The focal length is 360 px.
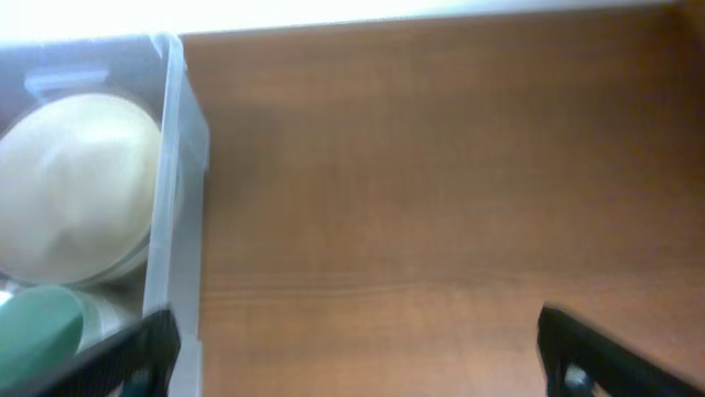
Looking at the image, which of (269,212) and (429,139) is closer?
(269,212)

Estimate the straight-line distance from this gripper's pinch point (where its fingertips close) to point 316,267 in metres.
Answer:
0.307

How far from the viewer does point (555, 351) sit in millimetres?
86

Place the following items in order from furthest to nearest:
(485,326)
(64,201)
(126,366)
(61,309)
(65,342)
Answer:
(64,201), (485,326), (65,342), (61,309), (126,366)

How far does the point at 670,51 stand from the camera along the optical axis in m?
0.530

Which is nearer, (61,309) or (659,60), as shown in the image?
(61,309)

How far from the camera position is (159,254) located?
272 mm

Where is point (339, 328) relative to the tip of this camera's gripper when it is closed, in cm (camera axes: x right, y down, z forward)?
(-1.0, 10.1, 27.5)

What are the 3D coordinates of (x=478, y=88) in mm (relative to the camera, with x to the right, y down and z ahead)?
(182, -152, 501)

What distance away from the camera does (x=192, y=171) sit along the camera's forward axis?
0.401m

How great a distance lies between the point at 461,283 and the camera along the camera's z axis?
388 mm

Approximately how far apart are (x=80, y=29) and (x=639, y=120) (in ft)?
2.664

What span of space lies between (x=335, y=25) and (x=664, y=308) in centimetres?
55.4

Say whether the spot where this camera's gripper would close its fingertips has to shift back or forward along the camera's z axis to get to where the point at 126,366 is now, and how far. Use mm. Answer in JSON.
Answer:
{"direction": "back", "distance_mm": 21}

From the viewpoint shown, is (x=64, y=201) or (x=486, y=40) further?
(x=486, y=40)

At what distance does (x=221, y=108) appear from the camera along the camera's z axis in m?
0.489

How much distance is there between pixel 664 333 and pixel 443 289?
22.9 cm

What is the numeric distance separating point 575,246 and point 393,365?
0.246 meters

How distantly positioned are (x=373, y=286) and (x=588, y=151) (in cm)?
32.9

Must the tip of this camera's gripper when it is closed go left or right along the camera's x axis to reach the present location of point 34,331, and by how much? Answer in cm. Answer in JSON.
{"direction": "left", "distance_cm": 24.3}

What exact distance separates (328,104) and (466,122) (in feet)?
0.615

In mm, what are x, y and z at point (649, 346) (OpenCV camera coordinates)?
(305, 152, 360)

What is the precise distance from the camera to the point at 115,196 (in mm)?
407

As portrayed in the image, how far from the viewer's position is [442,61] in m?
0.523

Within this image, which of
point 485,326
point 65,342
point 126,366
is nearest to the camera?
point 126,366

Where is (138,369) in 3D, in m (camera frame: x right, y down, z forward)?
(-0.047, 0.038, 0.079)

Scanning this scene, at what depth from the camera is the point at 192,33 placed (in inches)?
21.65
